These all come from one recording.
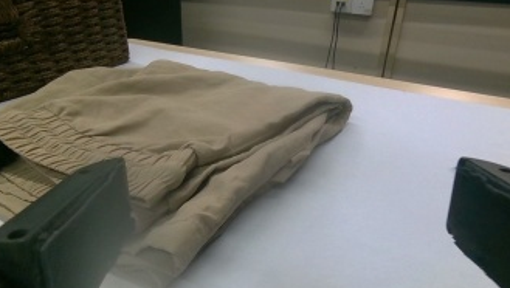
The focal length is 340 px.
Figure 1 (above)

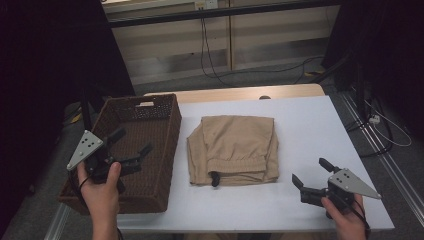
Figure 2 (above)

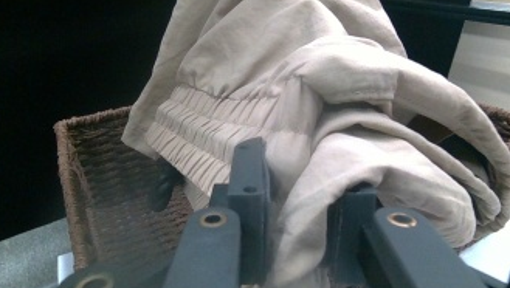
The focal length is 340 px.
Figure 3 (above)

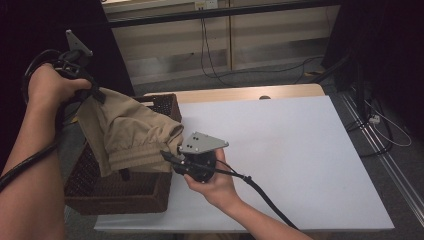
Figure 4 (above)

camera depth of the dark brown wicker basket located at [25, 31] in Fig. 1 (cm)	38.0
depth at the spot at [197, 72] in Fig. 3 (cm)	20.8
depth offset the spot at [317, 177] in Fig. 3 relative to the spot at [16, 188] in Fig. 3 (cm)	-101.6
